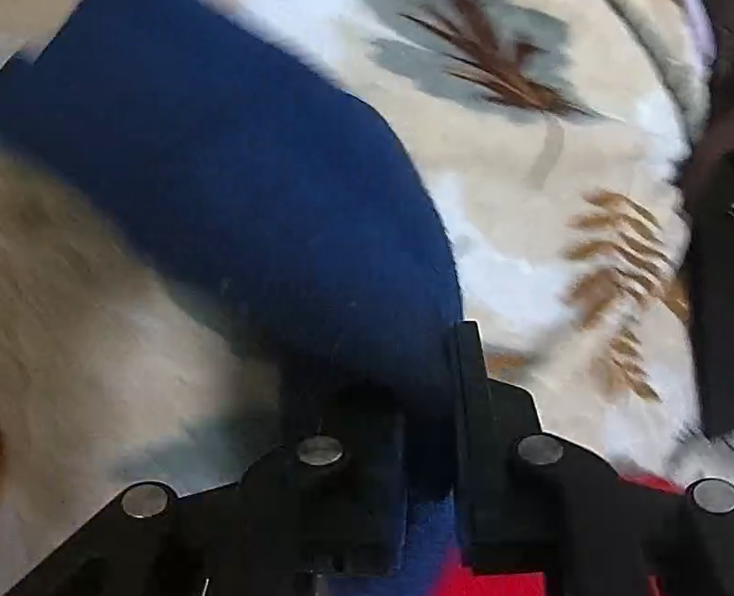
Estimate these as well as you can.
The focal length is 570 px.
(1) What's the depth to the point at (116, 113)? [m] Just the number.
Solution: 0.107
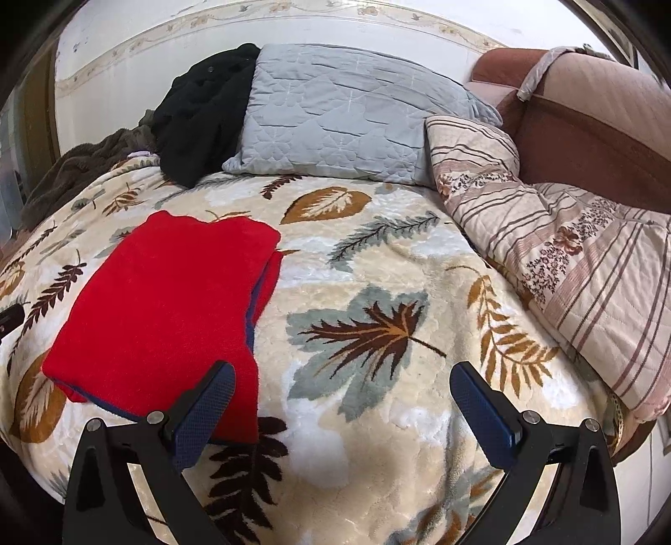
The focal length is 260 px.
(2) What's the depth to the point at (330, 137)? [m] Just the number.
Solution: 0.466
